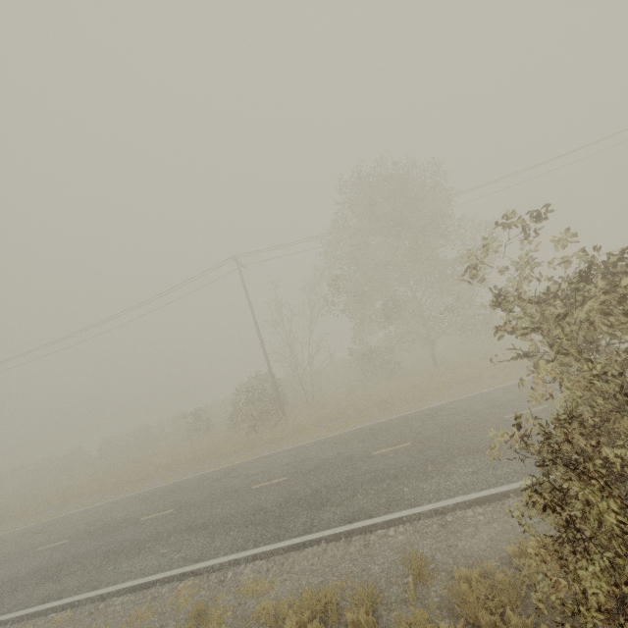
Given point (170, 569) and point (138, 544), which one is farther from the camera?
point (138, 544)

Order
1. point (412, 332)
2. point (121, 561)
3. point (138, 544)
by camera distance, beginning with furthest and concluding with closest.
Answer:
point (412, 332) > point (138, 544) > point (121, 561)

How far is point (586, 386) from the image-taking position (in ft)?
13.3

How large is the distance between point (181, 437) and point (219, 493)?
654 inches

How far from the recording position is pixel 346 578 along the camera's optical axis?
23.1ft

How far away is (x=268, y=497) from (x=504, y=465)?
307 inches

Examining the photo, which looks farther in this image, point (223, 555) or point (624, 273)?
point (223, 555)

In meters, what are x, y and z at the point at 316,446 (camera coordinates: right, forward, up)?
(0.11, 14.71, -6.23)

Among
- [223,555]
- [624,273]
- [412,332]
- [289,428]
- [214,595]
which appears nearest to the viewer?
[624,273]

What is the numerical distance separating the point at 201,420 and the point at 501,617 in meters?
23.9

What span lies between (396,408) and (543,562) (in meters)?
13.1

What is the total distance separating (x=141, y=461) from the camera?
2288 cm

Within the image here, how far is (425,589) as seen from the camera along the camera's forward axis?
6.17 metres

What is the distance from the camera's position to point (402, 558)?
6520mm

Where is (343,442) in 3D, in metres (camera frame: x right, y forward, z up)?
(1.35, 14.16, -5.77)

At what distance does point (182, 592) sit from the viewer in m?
8.34

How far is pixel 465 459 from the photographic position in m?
9.63

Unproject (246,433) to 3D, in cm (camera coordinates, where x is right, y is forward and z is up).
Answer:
(-431, 2014, -765)

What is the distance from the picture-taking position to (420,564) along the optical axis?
6.44 m

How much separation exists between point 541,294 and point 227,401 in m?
30.7

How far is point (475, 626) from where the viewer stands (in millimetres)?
5230

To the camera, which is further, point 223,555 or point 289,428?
point 289,428
